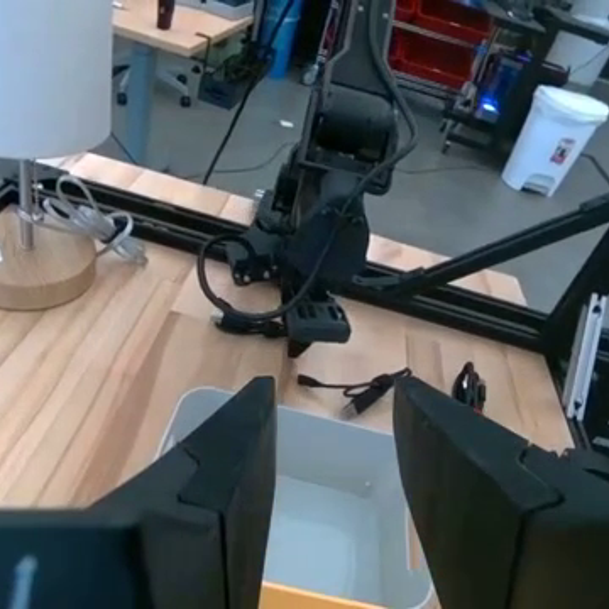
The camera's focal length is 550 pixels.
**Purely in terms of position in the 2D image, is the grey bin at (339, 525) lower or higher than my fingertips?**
The grey bin at (339, 525) is lower in the 2D image.

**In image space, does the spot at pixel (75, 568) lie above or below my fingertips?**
In the picture, the spot at pixel (75, 568) is below the fingertips.

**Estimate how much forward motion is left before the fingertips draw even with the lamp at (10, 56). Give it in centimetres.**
Around 35.3 cm to go.

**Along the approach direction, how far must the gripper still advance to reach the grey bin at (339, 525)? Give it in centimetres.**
That'd be 27.0 cm.

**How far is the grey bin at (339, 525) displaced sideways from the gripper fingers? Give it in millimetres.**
Maybe 31 mm right.

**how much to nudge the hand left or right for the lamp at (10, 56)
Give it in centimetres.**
Just about 22.1 cm left.

